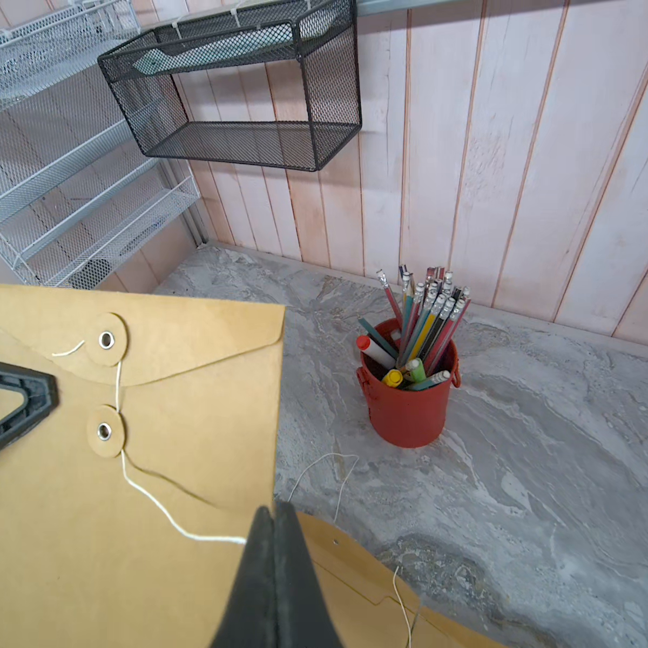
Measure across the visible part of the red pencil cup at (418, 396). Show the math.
Actual size ≈ 8.9 cm
Edge pixels: (367, 403), (449, 392)
Size in pixels = √((449 - 367)² + (403 - 392)²) = 83 px
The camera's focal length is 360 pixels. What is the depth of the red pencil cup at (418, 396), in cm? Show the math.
Distance from the camera = focal length · actual size / size in pixels = 360 · 8.9 / 83 = 38.6 cm
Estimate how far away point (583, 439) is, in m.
0.399
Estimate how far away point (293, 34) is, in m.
0.323
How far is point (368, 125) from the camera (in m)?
0.516
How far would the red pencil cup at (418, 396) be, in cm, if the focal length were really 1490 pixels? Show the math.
Distance from the camera = focal length · actual size / size in pixels = 1490 · 8.9 / 83 = 159.8 cm
